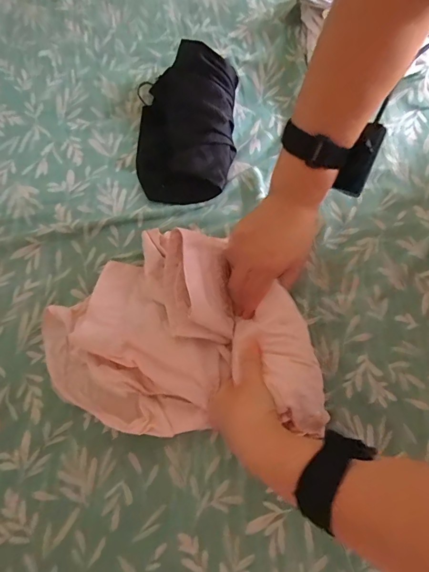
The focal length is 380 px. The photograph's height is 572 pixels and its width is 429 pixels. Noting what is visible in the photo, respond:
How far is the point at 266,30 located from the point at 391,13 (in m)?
0.371

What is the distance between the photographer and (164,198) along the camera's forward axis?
1.697ft

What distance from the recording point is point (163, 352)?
1.285ft

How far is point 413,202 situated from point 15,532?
0.587m

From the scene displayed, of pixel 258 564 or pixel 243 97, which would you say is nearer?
pixel 258 564

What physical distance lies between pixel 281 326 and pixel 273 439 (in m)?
0.121

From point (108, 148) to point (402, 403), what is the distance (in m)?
0.499

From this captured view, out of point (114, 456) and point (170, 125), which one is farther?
point (170, 125)

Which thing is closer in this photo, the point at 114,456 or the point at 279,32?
the point at 114,456

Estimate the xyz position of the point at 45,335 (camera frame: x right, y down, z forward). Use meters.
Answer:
(-0.202, 0.059, 0.455)

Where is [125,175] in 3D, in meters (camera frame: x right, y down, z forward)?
(-0.124, -0.153, 0.529)

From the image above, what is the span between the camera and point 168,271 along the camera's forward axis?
1.391 feet

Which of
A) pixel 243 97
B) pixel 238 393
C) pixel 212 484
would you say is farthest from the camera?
pixel 243 97

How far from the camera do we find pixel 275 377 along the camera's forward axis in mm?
378

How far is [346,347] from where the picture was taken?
427mm

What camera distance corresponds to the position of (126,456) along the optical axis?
0.402 meters

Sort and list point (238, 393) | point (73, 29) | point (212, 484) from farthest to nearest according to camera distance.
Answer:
1. point (73, 29)
2. point (212, 484)
3. point (238, 393)

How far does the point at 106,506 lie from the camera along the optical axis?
386mm

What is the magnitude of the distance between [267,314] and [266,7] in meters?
0.534

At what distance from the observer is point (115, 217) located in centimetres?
49.9

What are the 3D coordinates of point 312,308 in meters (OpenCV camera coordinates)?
(0.115, 0.026, 0.449)

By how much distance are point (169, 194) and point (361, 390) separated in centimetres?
33.7

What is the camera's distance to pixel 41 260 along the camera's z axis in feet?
1.598
